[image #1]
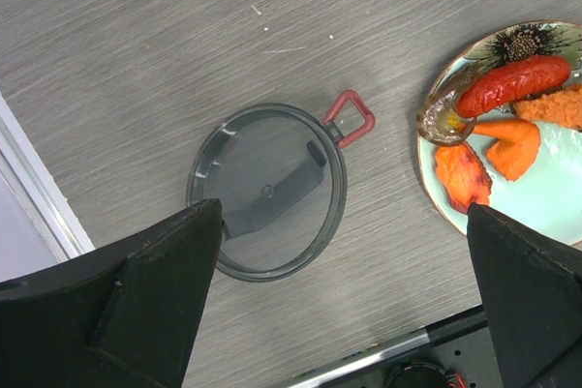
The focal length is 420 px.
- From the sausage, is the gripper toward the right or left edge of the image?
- left
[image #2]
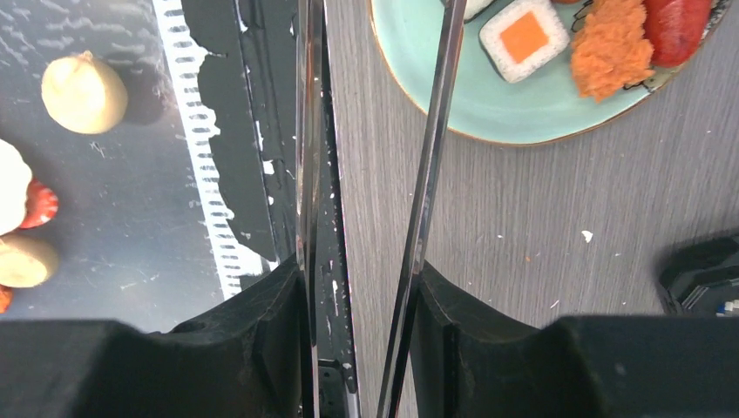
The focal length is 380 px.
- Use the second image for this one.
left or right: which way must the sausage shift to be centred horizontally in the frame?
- left
